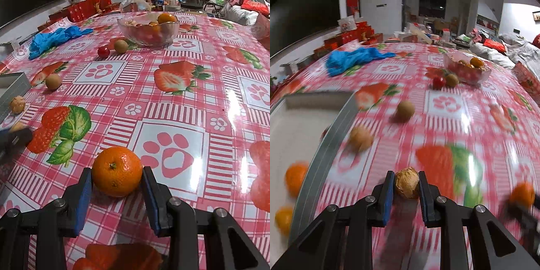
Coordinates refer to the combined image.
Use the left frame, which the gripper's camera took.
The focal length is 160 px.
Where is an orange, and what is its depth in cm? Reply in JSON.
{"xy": [117, 162], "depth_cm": 10.6}
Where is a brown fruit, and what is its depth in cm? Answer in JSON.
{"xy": [121, 46], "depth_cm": 25.9}
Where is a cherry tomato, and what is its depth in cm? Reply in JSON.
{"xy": [104, 51], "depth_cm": 26.3}
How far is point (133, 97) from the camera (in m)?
0.190
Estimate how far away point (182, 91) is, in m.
0.178
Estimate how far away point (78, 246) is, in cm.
10.1
